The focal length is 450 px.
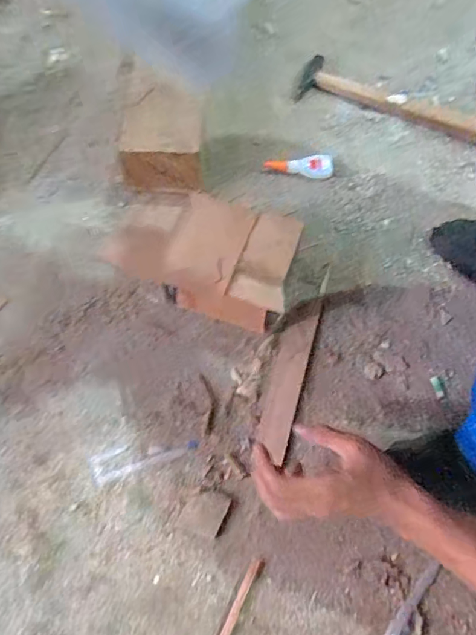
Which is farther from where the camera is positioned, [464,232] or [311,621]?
[464,232]

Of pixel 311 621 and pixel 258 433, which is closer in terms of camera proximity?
pixel 311 621

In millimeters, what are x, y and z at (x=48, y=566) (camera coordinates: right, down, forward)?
(-212, 284, 470)

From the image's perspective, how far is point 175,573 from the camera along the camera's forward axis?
467mm

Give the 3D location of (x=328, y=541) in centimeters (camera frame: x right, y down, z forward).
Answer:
(10.2, 25.4, 47.5)

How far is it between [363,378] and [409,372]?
0.060 meters

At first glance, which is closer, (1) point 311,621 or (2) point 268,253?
(1) point 311,621

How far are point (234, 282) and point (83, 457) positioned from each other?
27.9 centimetres

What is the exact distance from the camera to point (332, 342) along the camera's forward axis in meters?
0.592

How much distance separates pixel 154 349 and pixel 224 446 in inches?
6.26

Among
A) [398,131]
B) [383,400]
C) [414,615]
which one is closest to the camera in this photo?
[414,615]

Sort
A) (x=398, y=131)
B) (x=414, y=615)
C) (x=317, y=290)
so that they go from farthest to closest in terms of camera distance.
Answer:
1. (x=398, y=131)
2. (x=317, y=290)
3. (x=414, y=615)

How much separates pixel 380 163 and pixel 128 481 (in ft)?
1.975

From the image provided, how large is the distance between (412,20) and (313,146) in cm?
37.5

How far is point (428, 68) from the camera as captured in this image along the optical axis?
83.6 centimetres

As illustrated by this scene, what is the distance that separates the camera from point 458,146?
74.9 centimetres

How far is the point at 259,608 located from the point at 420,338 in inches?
15.16

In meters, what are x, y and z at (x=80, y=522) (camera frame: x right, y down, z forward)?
(-0.183, 0.242, 0.493)

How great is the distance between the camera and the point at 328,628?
1.431 feet

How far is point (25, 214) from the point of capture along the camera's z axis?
684 millimetres

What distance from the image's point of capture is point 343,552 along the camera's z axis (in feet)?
1.539

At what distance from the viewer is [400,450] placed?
523 mm

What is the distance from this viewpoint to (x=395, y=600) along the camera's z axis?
1.464ft
